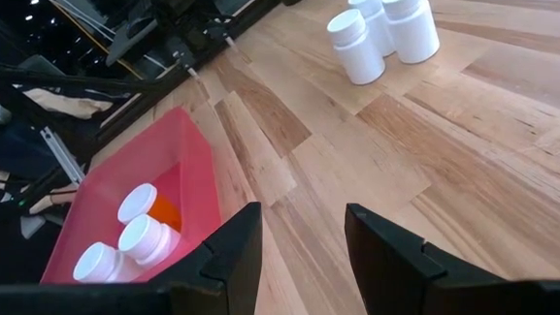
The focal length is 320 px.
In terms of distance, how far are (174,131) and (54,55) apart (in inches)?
138.92

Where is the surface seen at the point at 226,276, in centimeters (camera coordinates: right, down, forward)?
(-1.0, 2.3, 6.1)

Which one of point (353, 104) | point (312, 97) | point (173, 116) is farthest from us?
point (173, 116)

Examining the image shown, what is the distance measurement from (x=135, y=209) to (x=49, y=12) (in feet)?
11.951

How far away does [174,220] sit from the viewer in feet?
1.025

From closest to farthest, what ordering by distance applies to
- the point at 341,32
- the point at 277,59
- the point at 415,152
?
the point at 415,152 < the point at 341,32 < the point at 277,59

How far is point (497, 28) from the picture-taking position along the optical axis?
29.5 cm

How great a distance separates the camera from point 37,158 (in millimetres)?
1375

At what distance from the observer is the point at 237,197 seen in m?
0.347

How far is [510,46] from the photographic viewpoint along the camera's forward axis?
0.274 metres

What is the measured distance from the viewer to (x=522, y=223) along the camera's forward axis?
0.609ft

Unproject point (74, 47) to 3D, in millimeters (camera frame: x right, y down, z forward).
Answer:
(-2087, -1112, 3130)

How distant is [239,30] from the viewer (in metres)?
0.713

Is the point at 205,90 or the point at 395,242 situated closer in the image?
the point at 395,242

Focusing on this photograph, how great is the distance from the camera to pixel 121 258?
0.292 metres

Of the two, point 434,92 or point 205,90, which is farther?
point 205,90

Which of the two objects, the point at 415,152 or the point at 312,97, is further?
the point at 312,97

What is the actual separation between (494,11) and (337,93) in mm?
173

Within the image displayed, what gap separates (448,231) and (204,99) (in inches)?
18.79

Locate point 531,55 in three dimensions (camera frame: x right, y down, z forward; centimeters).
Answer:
(20.6, -8.4, 25.6)

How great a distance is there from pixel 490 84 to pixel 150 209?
322 mm

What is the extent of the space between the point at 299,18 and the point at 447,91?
374mm

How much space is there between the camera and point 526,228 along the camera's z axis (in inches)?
7.22
